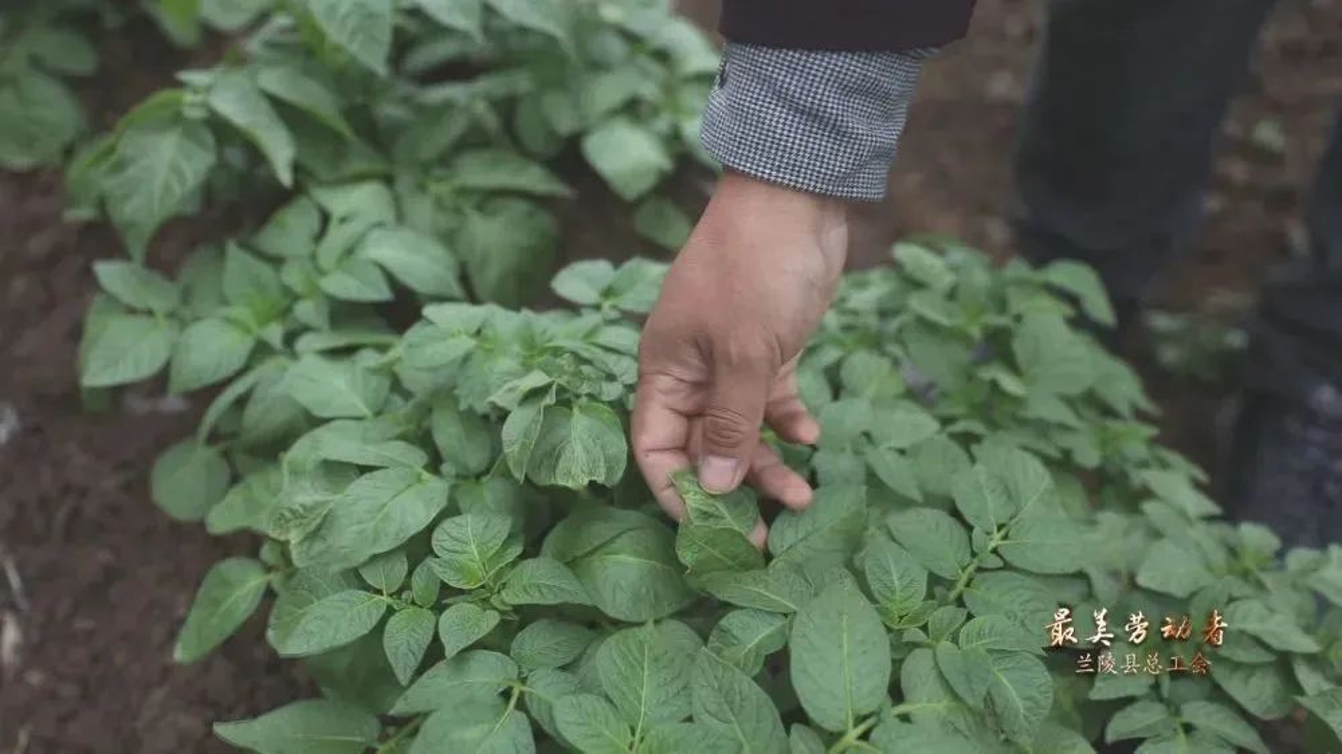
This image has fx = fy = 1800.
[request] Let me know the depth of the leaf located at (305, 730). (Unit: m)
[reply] 0.921
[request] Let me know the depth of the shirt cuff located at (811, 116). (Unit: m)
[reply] 0.895
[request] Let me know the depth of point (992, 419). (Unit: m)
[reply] 1.170
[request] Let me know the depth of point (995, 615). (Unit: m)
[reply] 0.926
